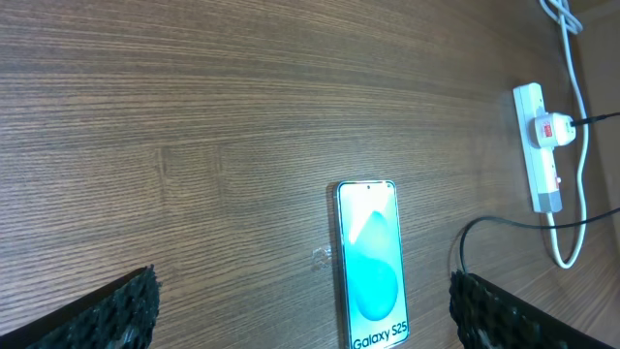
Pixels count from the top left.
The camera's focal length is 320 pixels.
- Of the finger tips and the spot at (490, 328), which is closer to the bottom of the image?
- the spot at (490, 328)
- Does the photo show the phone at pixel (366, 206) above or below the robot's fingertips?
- above
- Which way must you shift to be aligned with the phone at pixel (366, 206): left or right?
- right
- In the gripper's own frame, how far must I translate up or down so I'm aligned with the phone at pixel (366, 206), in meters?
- down by 0.074 m
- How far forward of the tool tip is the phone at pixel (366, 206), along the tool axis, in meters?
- about 0.165 m
